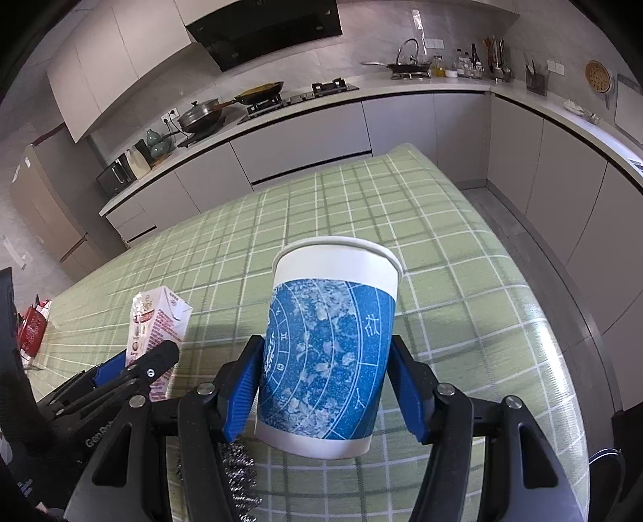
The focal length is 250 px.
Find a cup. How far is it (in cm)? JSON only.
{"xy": [332, 345], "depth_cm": 8.7}
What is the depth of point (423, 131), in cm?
115.3
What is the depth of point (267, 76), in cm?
125.6
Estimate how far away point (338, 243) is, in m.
0.098
